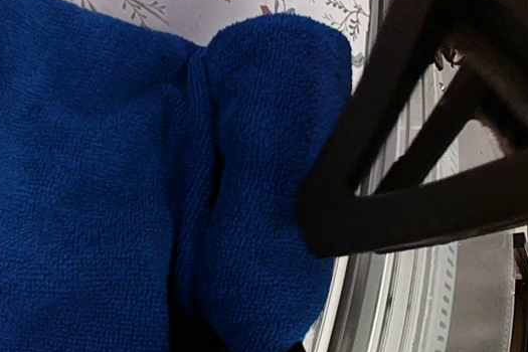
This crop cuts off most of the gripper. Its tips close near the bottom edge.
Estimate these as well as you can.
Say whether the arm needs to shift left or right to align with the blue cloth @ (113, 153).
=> For the blue cloth @ (113, 153), it's left.
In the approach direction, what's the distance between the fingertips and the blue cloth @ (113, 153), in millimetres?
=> Still 16 millimetres.
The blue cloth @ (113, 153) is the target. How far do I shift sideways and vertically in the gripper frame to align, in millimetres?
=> It's 37 millimetres left and 56 millimetres up.
